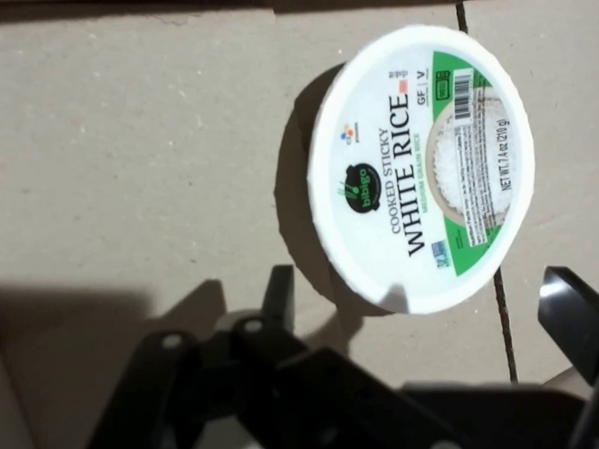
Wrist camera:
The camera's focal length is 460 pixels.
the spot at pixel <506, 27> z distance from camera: 10.6in
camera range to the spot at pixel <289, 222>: 8.6in
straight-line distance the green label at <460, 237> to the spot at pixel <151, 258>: 6.0in
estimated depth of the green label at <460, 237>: 9.3in
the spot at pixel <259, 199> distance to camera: 8.3in
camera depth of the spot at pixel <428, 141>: 8.8in
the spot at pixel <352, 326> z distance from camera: 9.2in
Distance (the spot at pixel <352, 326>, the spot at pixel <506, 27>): 7.9in
